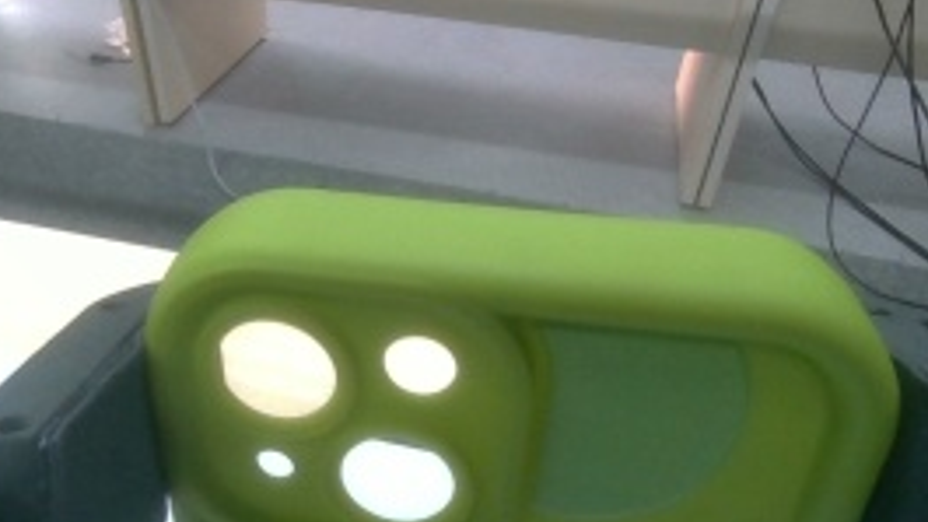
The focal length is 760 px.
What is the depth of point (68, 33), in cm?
215.6
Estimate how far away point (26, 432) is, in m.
0.066
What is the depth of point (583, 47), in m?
2.264
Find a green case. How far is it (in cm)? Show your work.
Pixel: (527, 418)
Edges: (162, 439), (887, 439)
Apparent size = 887 − 162 = 725 px
Physical size ≈ 7.8 cm
Depth = focal length × physical size / apparent size = 760 × 7.8 / 725 = 8.2 cm
